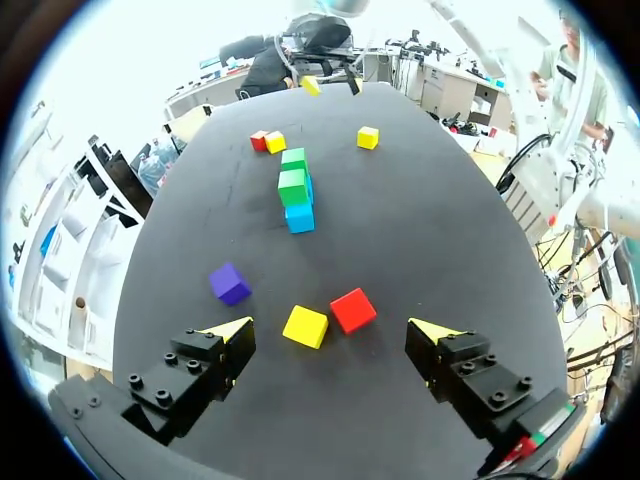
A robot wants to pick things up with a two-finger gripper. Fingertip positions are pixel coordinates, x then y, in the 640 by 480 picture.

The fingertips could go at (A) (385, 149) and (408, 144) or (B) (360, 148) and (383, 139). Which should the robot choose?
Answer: B

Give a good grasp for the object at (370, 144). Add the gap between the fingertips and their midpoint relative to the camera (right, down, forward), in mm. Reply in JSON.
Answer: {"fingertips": [[355, 138], [381, 145]], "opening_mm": 53, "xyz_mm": [72, -191, 353]}

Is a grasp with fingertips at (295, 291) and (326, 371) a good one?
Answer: Yes

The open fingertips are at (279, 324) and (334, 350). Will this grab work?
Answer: Yes

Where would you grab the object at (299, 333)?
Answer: [[283, 320], [336, 339]]

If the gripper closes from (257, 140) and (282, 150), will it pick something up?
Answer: Yes

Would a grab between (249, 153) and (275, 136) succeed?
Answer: Yes

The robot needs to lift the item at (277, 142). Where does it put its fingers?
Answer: [[249, 147], [286, 140]]

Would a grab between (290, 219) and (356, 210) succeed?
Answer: No

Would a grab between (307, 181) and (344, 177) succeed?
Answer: No

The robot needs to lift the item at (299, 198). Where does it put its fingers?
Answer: [[275, 206], [318, 197]]

